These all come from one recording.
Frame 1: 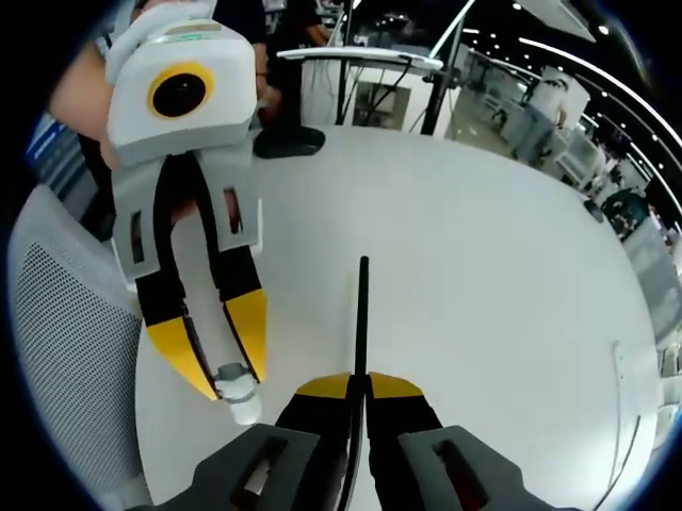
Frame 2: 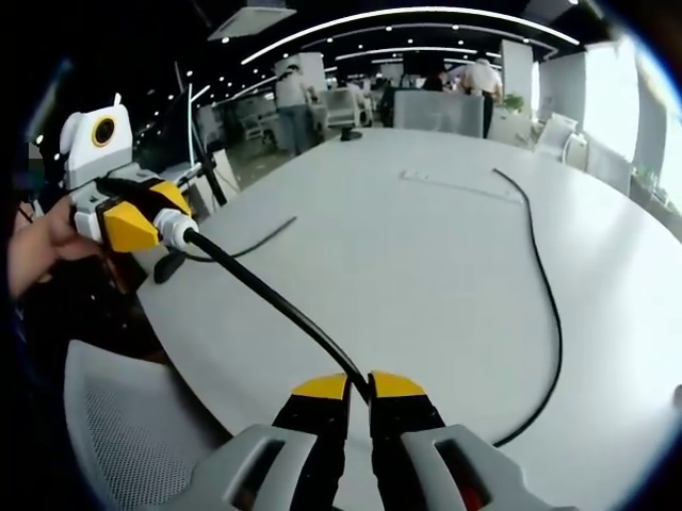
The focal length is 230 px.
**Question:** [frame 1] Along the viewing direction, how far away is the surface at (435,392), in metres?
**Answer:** Close to 0.128 m.

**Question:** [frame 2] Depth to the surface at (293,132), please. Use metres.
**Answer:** It's 2.962 m away.

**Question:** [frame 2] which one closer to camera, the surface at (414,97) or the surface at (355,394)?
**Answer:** The surface at (355,394).

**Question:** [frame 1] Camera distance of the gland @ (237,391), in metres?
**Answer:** I'd say 0.088 m.

